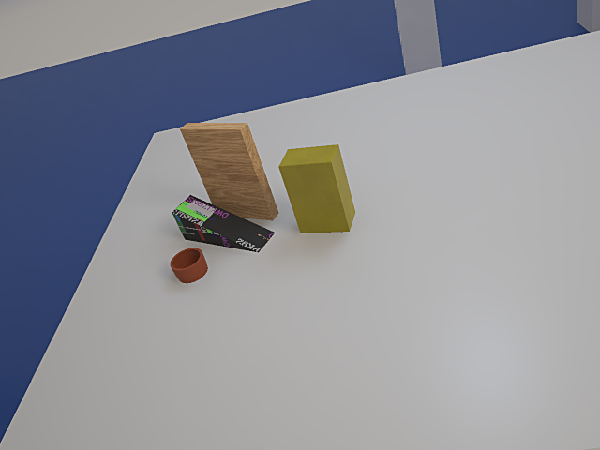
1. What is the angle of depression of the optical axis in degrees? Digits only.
35
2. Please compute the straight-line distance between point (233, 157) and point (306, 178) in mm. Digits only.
127
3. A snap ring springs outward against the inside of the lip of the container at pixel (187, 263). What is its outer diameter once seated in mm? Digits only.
42
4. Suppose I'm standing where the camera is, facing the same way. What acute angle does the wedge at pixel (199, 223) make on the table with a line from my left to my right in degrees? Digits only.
30
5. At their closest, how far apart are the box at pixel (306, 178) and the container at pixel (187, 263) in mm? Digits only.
143
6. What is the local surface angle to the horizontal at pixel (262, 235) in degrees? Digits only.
20
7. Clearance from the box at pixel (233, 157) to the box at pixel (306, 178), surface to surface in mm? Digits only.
52
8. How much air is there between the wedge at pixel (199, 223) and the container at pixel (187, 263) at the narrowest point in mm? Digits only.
38
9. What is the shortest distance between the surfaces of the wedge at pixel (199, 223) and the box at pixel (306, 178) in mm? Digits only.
43
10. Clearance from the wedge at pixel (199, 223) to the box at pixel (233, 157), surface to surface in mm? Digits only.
20
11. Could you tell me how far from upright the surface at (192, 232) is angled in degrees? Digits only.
0
